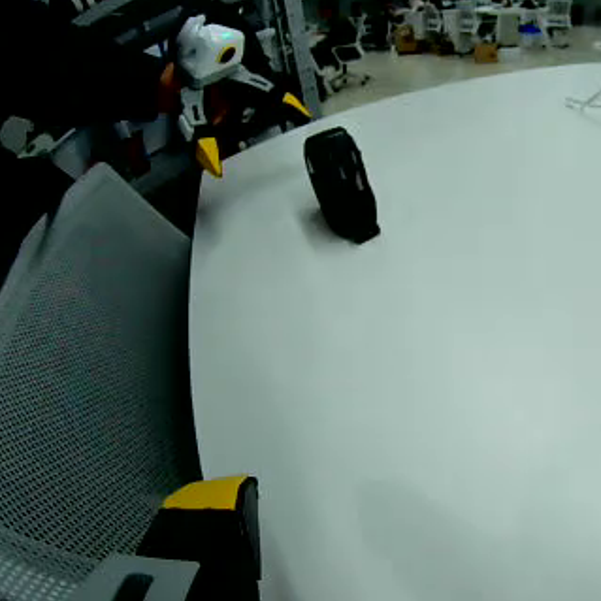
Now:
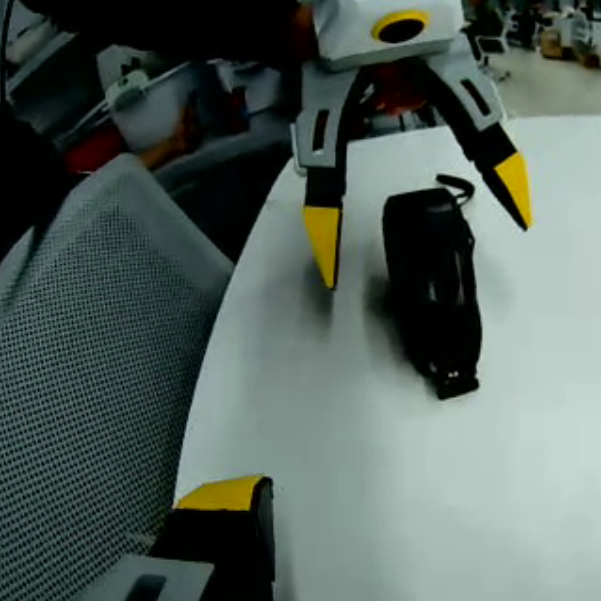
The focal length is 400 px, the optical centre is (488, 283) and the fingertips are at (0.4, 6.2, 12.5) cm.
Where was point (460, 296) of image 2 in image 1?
[359, 182]
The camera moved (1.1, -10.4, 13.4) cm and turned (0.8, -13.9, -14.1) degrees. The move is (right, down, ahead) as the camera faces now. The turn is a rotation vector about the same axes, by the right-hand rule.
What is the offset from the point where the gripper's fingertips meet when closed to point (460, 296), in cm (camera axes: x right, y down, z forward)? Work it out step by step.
Match in image 1: (359, 182)
Lens distortion: too large to triangulate
Depth ≈ 20.6 cm
Right of the camera = (x - centre x) · depth / focal length = (460 - 488) · 20.6 / 400 = -1.4 cm
Down from the camera = (y - centre y) · depth / focal length = (296 - 283) · 20.6 / 400 = 0.7 cm
Offset = (right, down, depth) - fingertips = (-1.4, 0.7, 20.6) - (0.4, 6.2, 12.5) = (-1.8, -5.5, 8.1) cm
Would the fingertips close on that exact spot? no
